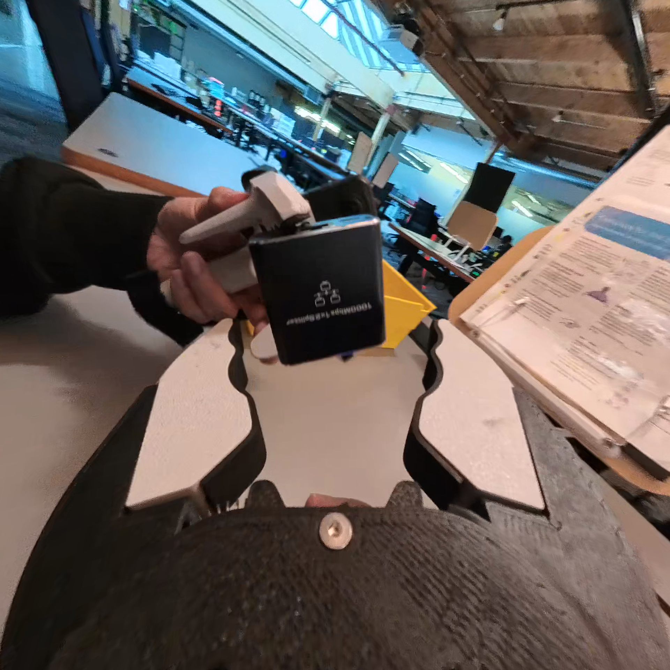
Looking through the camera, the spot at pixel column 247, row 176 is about 16.6 cm away.
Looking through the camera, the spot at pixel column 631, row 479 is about 31.2 cm away.
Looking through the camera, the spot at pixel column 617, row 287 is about 37.8 cm away.
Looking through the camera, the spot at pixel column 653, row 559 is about 35.9 cm away.
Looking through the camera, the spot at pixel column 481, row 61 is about 460.7 cm away.
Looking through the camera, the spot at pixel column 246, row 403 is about 8.0 cm away.
